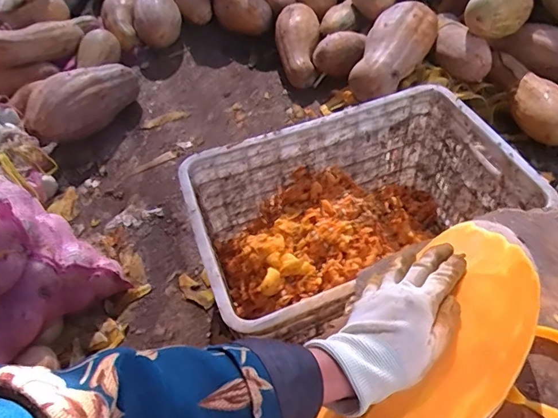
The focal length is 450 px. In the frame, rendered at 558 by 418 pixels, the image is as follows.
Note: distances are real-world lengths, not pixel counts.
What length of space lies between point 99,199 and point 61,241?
264mm

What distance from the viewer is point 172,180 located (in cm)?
109.3

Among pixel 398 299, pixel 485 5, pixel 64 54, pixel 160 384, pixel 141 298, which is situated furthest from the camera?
pixel 64 54

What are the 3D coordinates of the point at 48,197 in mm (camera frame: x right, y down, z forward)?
(-531, -26, 1042)

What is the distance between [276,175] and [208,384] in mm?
571

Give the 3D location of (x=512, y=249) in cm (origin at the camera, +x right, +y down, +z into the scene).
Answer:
(22.9, 4.0, 43.0)

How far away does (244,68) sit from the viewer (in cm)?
134.5

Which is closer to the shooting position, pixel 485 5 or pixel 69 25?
pixel 485 5

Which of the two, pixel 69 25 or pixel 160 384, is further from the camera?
pixel 69 25

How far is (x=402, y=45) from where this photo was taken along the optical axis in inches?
45.05

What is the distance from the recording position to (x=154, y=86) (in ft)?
4.24

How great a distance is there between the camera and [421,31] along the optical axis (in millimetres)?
1151

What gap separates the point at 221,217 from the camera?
87.5 cm

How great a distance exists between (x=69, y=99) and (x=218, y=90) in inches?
15.33

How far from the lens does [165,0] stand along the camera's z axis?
4.305 ft

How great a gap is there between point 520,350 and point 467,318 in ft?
0.20

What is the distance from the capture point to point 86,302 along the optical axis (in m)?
0.90

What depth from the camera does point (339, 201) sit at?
799 mm

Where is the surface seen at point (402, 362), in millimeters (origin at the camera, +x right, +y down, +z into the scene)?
(98, 122, 350)

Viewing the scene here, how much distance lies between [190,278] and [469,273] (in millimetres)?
644

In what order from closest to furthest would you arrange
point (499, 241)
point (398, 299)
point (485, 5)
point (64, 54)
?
point (398, 299) < point (499, 241) < point (485, 5) < point (64, 54)

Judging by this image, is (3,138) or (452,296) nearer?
(452,296)

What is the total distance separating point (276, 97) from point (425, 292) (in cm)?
98.0
